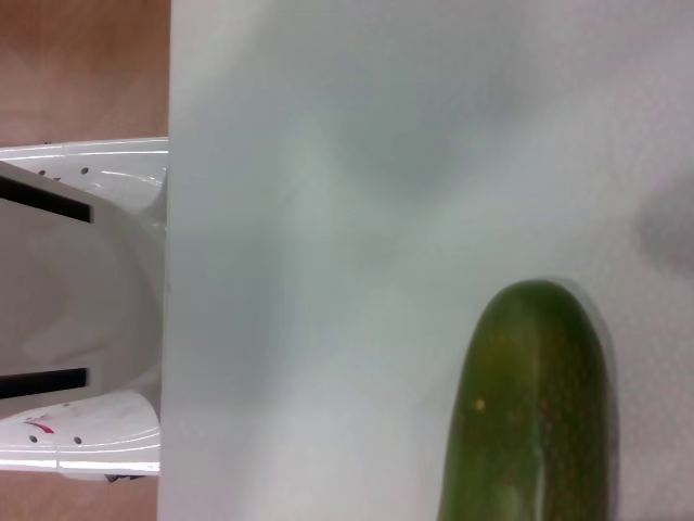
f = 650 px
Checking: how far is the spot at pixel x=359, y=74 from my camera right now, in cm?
23.0 cm.
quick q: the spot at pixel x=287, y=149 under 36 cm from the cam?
Yes.
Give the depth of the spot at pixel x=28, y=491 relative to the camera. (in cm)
92.3 cm.
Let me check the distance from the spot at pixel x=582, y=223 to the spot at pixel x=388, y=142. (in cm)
7.0 cm.
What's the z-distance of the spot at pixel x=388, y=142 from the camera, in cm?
22.7 cm.
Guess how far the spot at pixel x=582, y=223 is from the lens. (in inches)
8.5 in.
